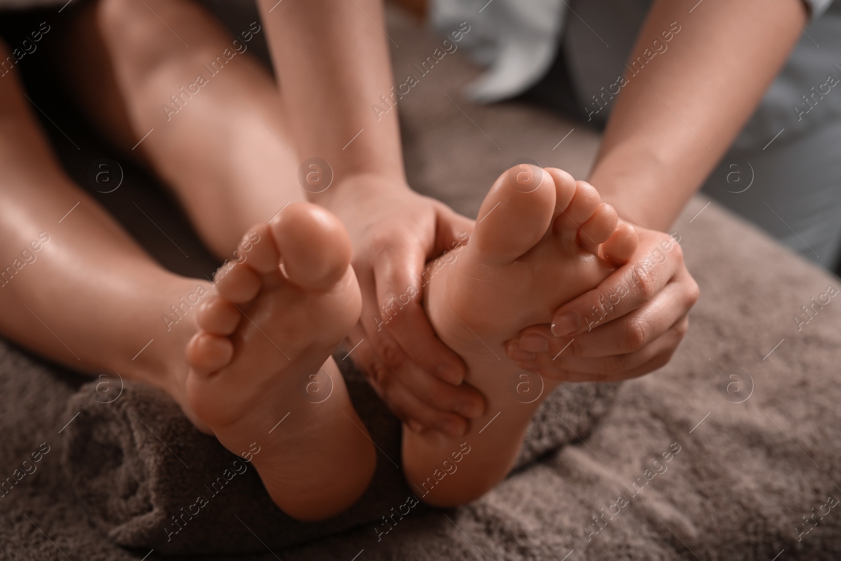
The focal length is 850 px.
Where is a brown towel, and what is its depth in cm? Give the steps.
Pixel: (221, 486)
Endpoints: (74, 482), (591, 427)
Apparent size = sqrt((591 - 74)**2 + (482 - 427)**2) = 520 px
Real size ~ 36.0 cm
Distance = focal length * real size / apparent size = 850 * 36.0 / 520 = 58.8 cm
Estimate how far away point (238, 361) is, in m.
0.477
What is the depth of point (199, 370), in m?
0.481
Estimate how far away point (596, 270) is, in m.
0.497
